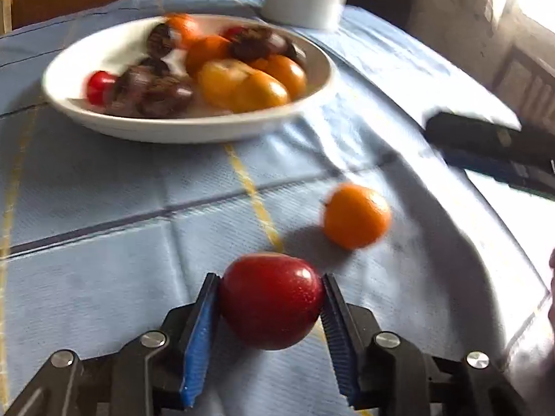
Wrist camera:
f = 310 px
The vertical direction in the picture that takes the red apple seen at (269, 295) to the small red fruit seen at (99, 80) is up.
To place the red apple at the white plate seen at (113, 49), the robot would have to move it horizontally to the left in the image.
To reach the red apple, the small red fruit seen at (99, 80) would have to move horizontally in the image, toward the right.
